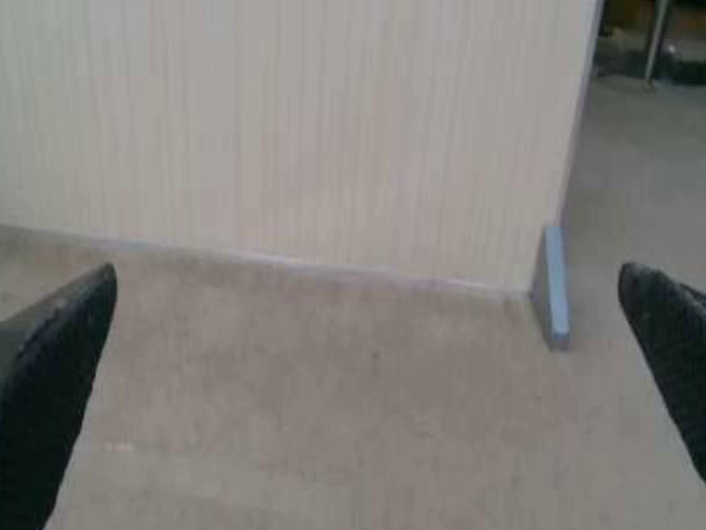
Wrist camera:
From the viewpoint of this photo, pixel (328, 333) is 0.942 m away.
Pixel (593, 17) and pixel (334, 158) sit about 0.448 m from each other.
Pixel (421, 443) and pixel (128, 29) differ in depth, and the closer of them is pixel (421, 443).
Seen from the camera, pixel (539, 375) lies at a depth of 0.910 m.
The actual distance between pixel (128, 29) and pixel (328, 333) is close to 0.514 m.
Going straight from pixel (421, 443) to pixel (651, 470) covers 0.304 m.
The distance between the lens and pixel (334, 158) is 1.020 m.
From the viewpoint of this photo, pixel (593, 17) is 0.919 m away.
